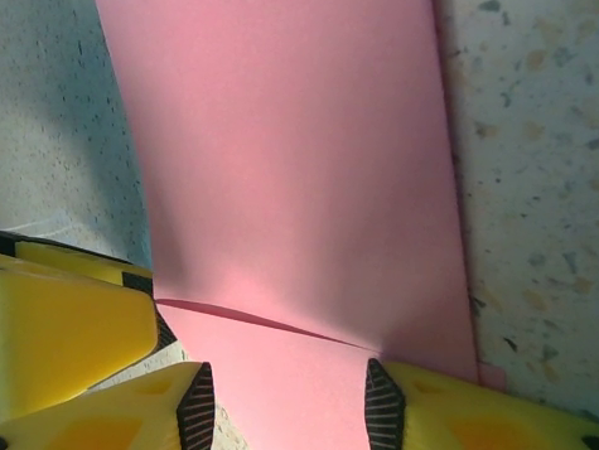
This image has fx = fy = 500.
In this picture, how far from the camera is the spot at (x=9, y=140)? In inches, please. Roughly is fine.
The range from the camera to the spot at (x=9, y=140) is 14in.

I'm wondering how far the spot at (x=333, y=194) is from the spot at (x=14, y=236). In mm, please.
In the real scene, the spot at (x=14, y=236) and the spot at (x=333, y=194) are separated by 132mm, point to point.

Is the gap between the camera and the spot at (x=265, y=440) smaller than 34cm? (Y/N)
Y

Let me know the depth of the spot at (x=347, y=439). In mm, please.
From the viewpoint of this photo, the spot at (x=347, y=439) is 113mm away.

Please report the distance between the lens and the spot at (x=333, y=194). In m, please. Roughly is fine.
Seen from the camera, the spot at (x=333, y=194) lies at a depth of 0.09m.

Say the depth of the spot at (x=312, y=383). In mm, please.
The depth of the spot at (x=312, y=383) is 115mm.

